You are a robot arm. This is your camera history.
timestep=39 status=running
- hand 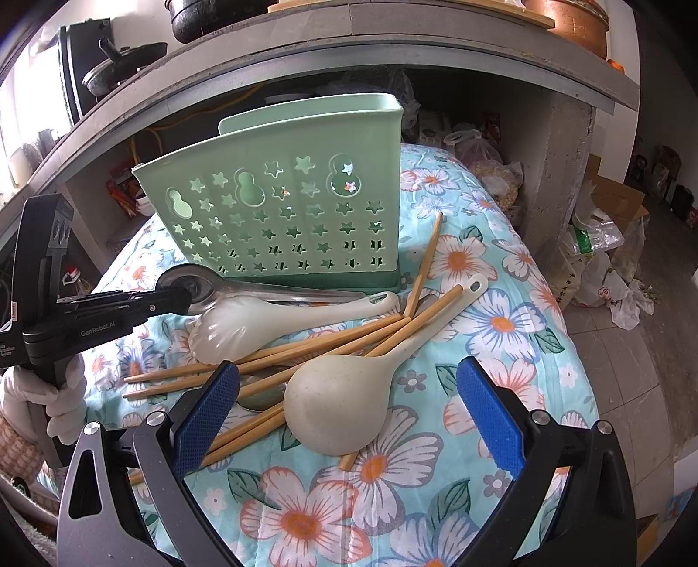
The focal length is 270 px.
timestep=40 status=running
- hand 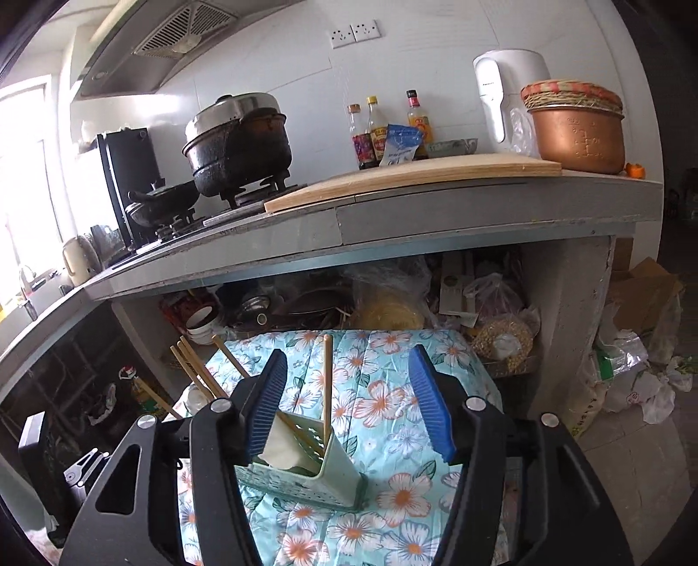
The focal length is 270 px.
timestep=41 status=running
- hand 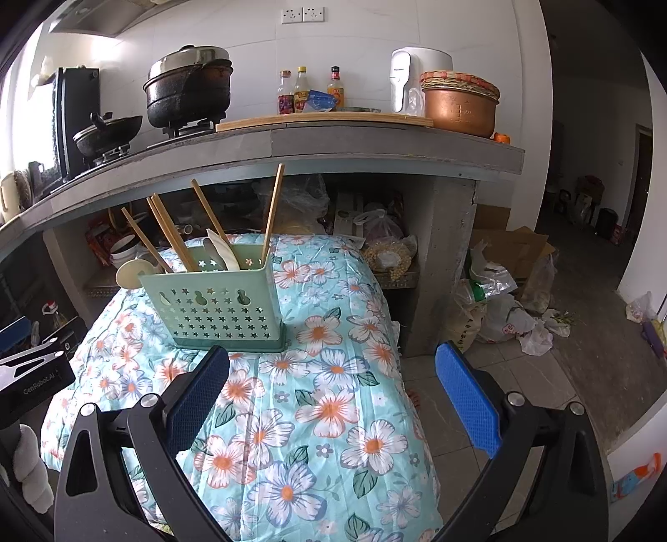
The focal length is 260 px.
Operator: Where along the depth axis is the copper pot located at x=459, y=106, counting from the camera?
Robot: around 43.6 cm
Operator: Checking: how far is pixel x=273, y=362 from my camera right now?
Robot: around 32.6 cm
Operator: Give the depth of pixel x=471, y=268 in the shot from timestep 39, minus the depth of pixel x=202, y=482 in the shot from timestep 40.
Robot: 16.1 cm
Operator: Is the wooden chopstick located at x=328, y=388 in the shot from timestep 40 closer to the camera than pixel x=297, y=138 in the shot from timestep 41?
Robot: yes
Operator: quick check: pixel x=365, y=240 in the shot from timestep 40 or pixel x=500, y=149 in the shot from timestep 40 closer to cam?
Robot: pixel x=365, y=240 in the shot from timestep 40
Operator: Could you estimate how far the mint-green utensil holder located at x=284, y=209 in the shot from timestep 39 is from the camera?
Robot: around 16.3 cm
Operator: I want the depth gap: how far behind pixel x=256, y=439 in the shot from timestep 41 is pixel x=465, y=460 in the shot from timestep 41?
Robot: around 31.4 cm
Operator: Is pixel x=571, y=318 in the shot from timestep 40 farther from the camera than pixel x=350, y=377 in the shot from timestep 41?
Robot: yes
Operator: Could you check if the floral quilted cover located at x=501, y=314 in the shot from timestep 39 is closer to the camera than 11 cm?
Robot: no
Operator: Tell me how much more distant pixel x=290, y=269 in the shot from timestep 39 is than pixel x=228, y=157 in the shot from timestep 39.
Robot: around 7.5 cm
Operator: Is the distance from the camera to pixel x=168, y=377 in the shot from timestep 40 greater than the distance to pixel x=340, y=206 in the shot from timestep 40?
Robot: yes
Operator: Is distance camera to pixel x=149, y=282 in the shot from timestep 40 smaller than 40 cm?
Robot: no
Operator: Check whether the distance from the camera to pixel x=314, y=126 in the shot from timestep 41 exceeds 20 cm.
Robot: yes
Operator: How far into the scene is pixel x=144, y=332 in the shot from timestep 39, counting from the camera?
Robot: around 20.0 cm
